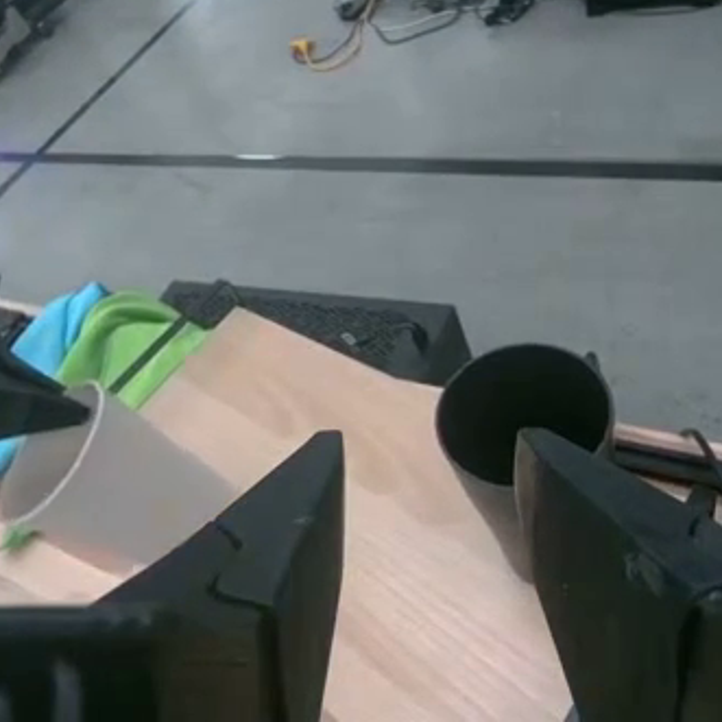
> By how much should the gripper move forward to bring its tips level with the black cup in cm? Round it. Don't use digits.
Twenty-two centimetres.
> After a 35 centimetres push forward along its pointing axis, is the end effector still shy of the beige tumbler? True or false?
False.
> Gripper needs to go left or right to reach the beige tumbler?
Left.
